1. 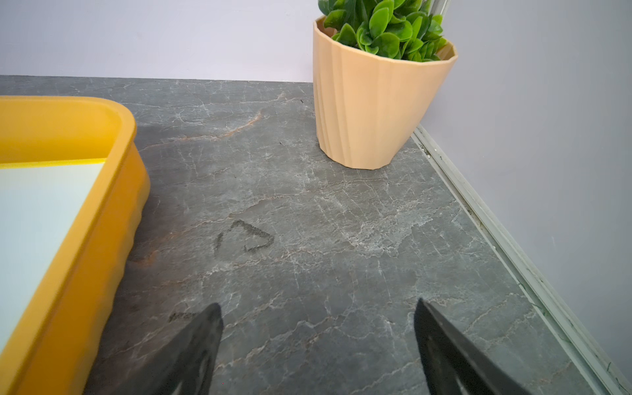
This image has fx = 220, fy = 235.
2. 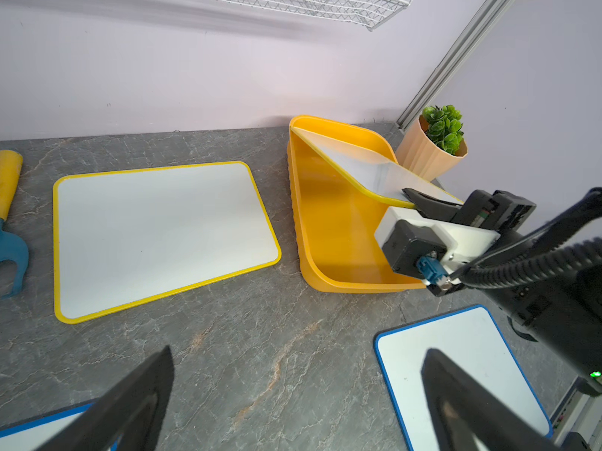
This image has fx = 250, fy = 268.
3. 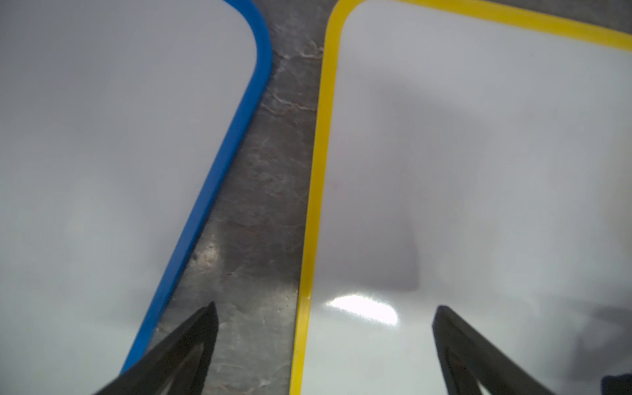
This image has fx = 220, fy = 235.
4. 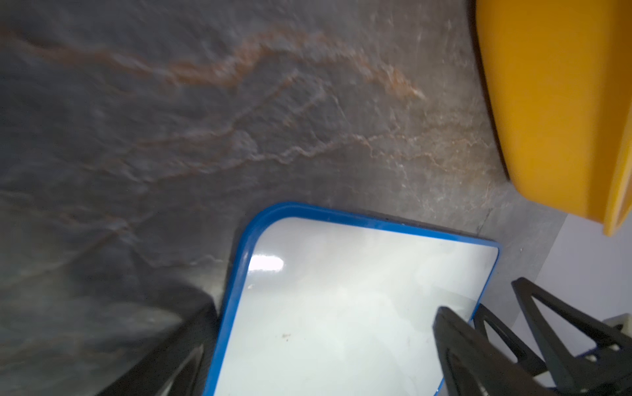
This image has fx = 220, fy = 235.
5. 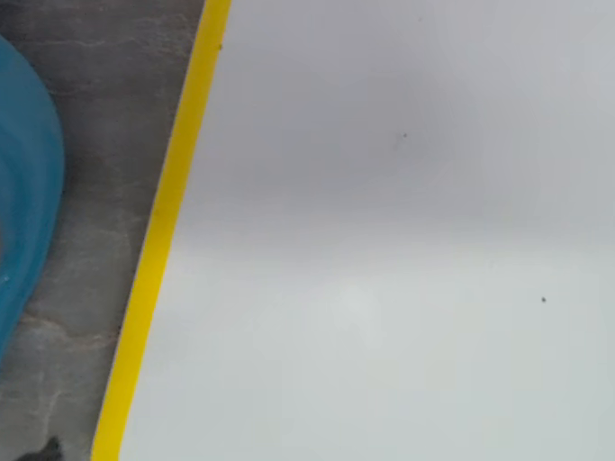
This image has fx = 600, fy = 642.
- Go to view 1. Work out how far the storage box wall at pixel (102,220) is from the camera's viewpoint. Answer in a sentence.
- The depth is 12.5 cm.
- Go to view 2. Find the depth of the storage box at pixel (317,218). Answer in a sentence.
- The camera is 49.6 cm from the storage box at pixel (317,218).
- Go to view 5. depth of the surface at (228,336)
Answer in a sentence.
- The camera is 14.6 cm from the surface at (228,336).
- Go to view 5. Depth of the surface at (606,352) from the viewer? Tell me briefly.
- Around 15.6 cm.
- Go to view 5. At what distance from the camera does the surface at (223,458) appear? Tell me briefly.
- Around 14.9 cm.
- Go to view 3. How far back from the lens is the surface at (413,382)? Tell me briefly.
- 12.3 cm, roughly.
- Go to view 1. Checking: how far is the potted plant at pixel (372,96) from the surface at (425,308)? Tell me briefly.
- Estimated: 15.6 cm.
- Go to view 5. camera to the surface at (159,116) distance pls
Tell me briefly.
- Maybe 14.3 cm.
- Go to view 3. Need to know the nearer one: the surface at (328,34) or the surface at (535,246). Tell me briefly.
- The surface at (328,34).
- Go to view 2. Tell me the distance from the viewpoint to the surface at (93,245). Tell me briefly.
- Approximately 33.6 cm.
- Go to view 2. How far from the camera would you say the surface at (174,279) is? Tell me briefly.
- 35.2 cm.
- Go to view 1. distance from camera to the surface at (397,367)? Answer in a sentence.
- I'd say 14.6 cm.
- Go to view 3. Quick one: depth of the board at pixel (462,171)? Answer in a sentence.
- The board at pixel (462,171) sits about 10.3 cm away.
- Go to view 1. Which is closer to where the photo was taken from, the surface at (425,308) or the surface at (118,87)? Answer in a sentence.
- The surface at (425,308) is closest.
